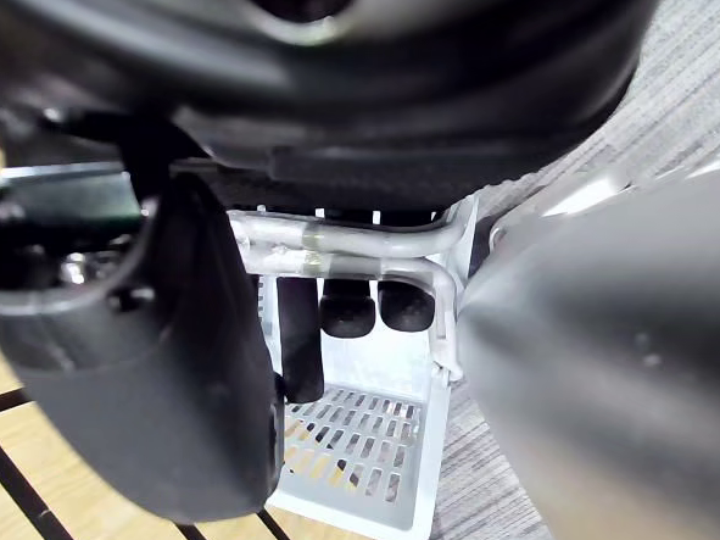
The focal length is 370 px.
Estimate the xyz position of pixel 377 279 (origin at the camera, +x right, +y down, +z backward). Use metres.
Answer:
(0.005, 0.003, -0.099)

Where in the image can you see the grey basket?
[366, 452]

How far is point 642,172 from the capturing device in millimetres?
558

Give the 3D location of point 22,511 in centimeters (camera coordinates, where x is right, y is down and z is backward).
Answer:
(-24.0, 17.2, -25.5)

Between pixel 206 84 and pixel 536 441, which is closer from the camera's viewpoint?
pixel 206 84

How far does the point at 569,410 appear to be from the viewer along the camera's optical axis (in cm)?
11.3

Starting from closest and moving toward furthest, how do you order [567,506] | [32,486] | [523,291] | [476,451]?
[567,506], [523,291], [32,486], [476,451]

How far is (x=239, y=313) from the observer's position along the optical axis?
6.1cm

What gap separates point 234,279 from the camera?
0.060 metres

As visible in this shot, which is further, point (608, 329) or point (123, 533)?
point (123, 533)

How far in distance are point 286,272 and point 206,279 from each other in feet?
0.124

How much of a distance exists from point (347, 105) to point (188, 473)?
63 millimetres

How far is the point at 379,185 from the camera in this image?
62 mm

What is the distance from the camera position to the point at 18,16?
0.120 feet

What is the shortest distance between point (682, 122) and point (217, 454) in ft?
2.381

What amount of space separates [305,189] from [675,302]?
0.372 ft

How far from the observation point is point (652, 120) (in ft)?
1.780

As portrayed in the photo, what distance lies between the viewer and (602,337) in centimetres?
11.7
